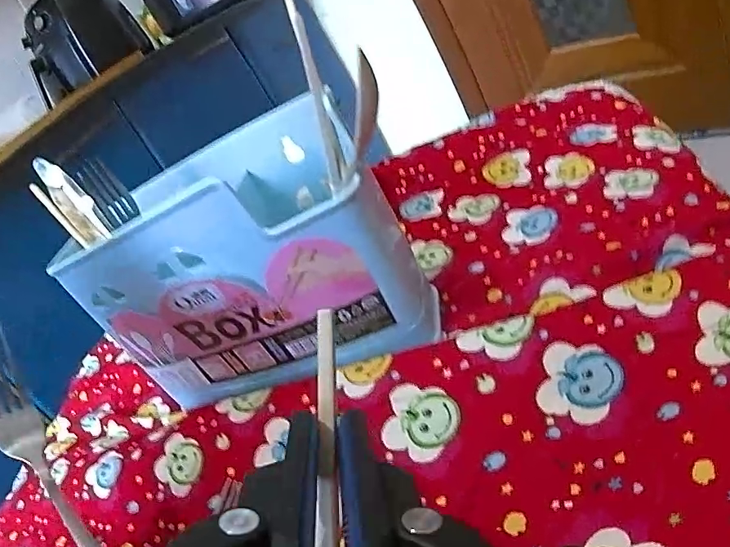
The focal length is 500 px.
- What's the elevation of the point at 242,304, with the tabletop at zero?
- About 68mm
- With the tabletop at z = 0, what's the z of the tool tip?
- About 83mm
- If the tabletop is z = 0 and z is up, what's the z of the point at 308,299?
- About 55mm
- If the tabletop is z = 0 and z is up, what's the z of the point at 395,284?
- About 40mm
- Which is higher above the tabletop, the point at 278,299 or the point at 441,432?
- The point at 278,299
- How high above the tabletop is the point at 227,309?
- About 69mm
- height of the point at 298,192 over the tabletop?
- About 89mm
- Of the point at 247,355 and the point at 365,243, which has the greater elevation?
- The point at 365,243
